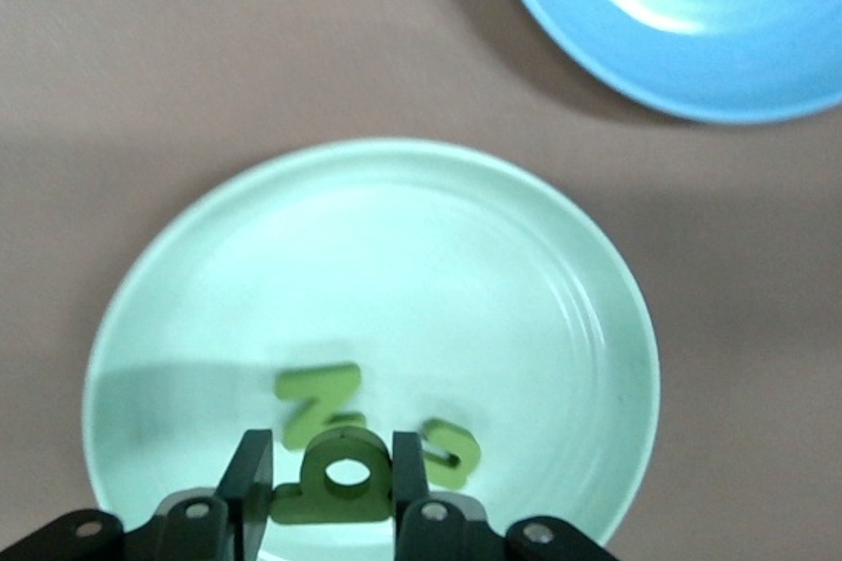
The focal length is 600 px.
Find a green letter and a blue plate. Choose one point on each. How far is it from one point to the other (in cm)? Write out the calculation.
Green letter: pixel (318, 497), depth ~ 14.6 cm
Blue plate: pixel (670, 20), depth ~ 20.0 cm
Gap across the image ~ 18.1 cm
Depth gap = 20.0 - 14.6 = 5.4 cm
Distance = sqrt(gap across the image**2 + depth gap**2) = sqrt(18.1**2 + 5.4**2) = 18.9 cm
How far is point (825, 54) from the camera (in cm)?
19.8
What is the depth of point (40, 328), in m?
0.21
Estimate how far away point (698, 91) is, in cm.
19.5
